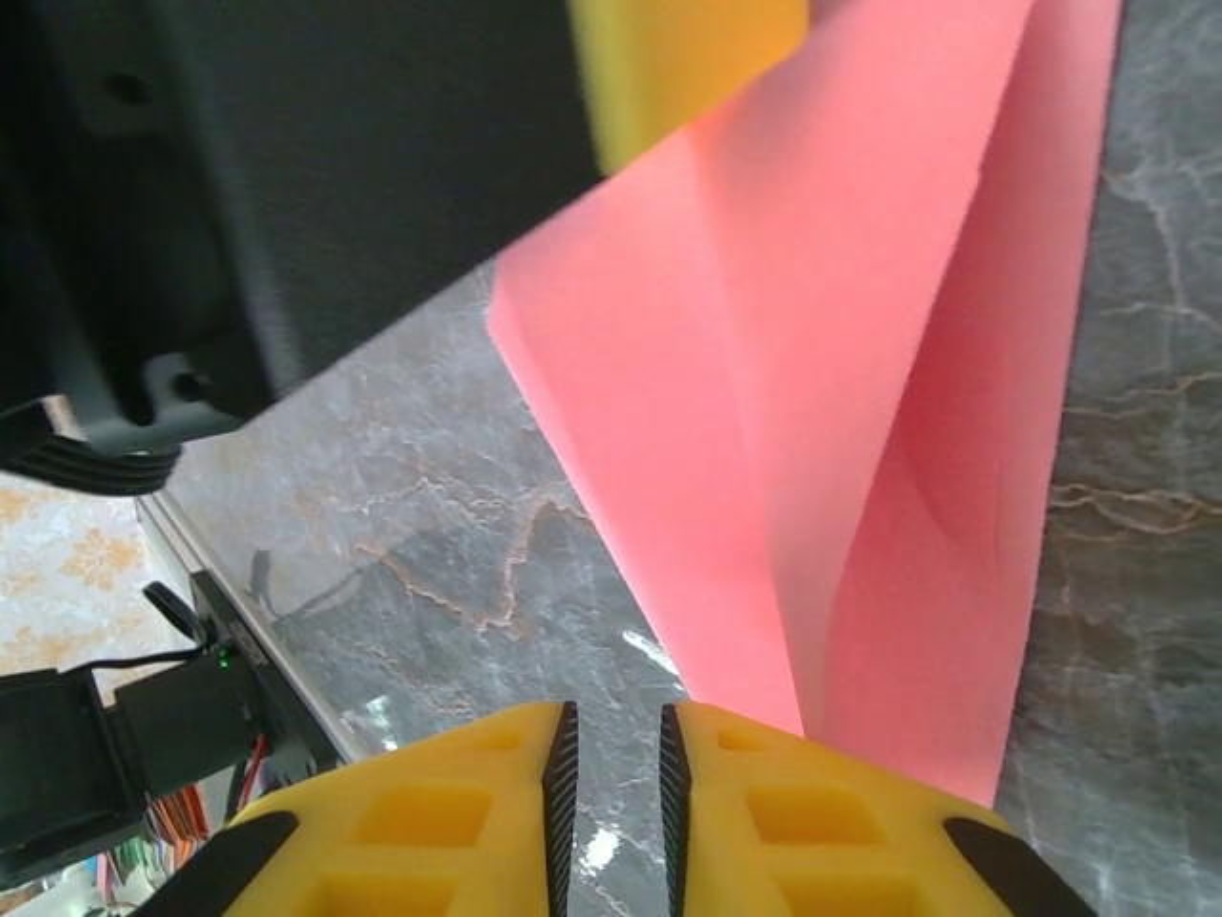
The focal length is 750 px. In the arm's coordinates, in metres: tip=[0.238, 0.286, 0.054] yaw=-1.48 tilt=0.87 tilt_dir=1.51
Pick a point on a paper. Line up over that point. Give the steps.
Paper: pixel (860, 383)
Where the gripper would land: (793, 631)
Offset right in the picture ≈ 0.007 m
Offset up in the picture ≈ 0.041 m
Picture right, in the arm's axes = (cos(yaw), sin(yaw)) = (cos(-1.48), sin(-1.48)) = (0.091, -0.996)
Picture up, in the arm's axes = (-sin(yaw), cos(yaw)) = (0.996, 0.091)
Move = offset right · picture right + offset up · picture up = 0.007 · (0.091, -0.996) + 0.041 · (0.996, 0.091) = (0.041, -0.003) m
Target = tip + move = (0.238, 0.286) + (0.041, -0.003) = (0.279, 0.283) m
Length of the move = √(0.041² + (-0.003)²) = 0.041 m
Lined up already (within 0.02 m)? 0.041 ≥ 0.02, so no
